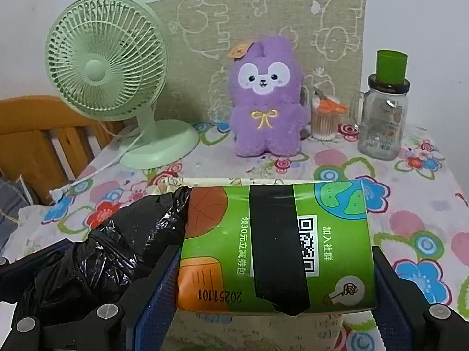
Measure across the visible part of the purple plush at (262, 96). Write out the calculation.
Actual size ≈ 12.3 cm
Opposite edges: (231, 97), (299, 95)
Apparent size = sqrt((299 - 231)^2 + (97 - 95)^2) = 68 px
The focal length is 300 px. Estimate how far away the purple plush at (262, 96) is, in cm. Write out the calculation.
Distance from the camera = focal length * actual size / apparent size = 300 * 12.3 / 68 = 54.3 cm
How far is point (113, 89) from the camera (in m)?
0.40
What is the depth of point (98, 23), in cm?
33.7
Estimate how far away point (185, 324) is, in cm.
22.2
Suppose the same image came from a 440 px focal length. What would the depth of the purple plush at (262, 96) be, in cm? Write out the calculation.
Distance from the camera = focal length * actual size / apparent size = 440 * 12.3 / 68 = 79.6 cm
